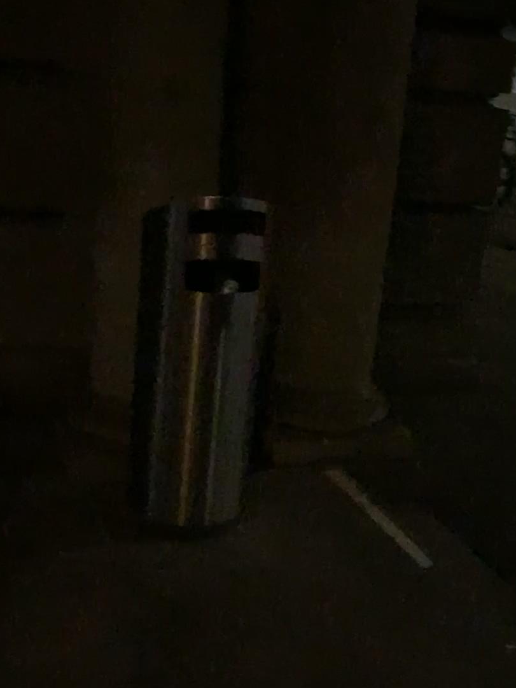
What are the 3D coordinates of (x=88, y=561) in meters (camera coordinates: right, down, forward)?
(-0.48, 0.62, 2.91)

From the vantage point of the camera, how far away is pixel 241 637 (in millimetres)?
2609

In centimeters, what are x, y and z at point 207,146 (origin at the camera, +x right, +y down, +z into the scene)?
(-16, -63, 329)

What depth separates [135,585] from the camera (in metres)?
2.82

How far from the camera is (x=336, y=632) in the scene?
105 inches

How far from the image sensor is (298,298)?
368 cm

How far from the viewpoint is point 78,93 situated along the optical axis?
373 cm

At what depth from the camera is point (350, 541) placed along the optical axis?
10.4ft

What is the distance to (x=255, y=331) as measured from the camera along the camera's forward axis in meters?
3.40

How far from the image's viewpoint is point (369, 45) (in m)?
3.34

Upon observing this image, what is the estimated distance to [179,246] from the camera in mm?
2815
